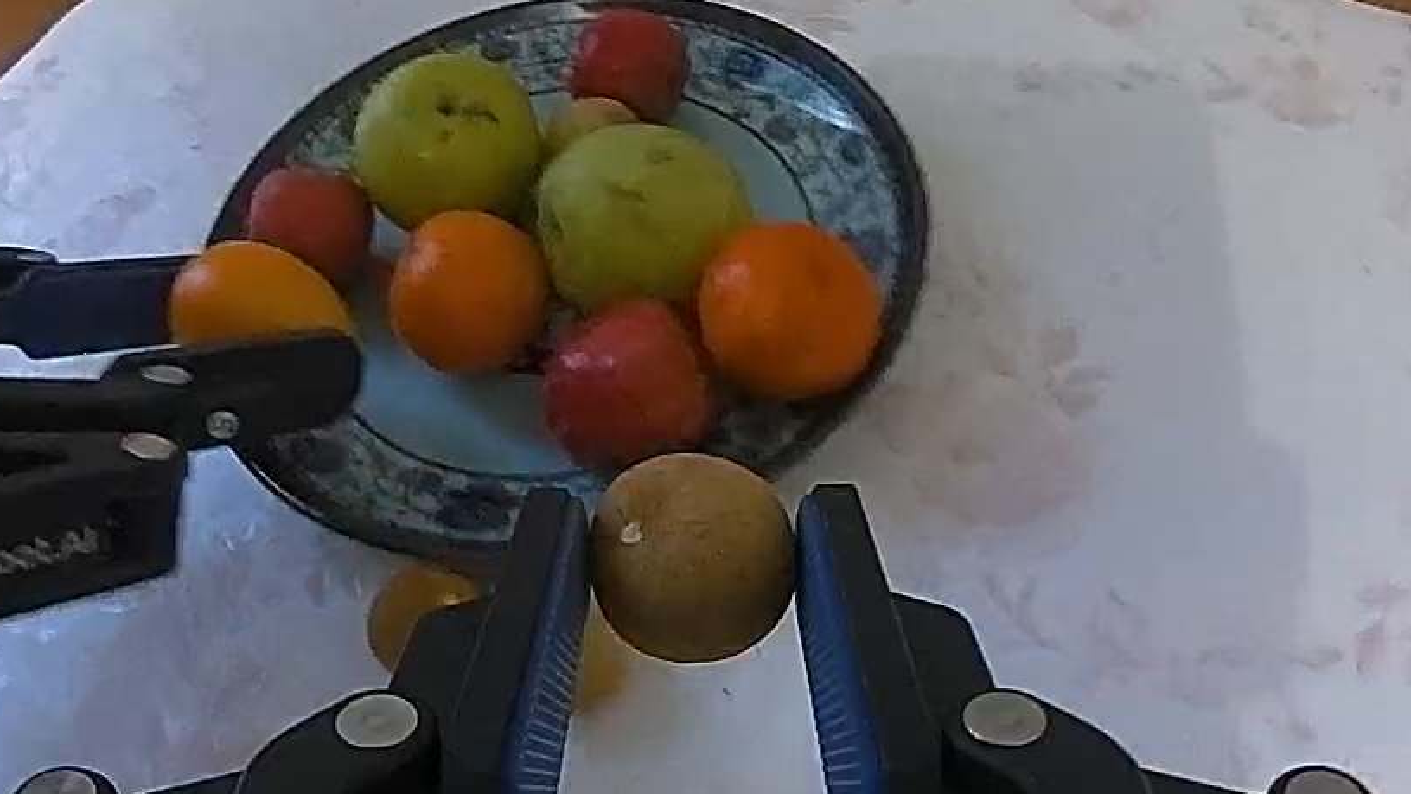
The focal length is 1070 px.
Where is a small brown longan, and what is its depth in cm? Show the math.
Pixel: (692, 559)
Endpoints: (690, 454), (690, 665)
Span in the image = 665 - 454 = 211 px
True span ≈ 2.4 cm
Distance = focal length × true span / span in the image = 1070 × 2.4 / 211 = 12.2 cm
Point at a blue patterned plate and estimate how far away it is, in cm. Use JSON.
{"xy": [870, 158], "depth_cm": 25.6}
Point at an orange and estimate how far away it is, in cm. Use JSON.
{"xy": [256, 296], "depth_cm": 19.4}
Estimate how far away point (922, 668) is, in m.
0.086
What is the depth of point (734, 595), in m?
0.112
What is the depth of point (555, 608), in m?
0.099
